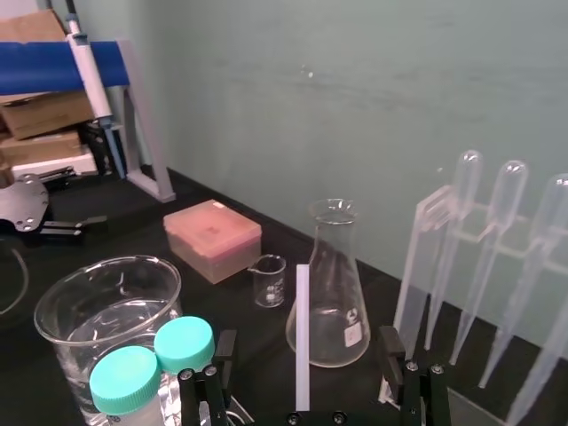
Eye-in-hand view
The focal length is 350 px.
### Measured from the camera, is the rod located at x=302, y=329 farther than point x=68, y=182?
no

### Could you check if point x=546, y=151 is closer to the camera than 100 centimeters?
yes

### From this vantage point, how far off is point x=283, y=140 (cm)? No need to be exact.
Around 90 centimeters.

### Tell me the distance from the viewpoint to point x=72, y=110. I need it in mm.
Close to 1601 millimeters.

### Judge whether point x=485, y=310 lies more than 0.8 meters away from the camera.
no

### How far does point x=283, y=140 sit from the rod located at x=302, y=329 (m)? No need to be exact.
About 0.77 meters, straight-line.

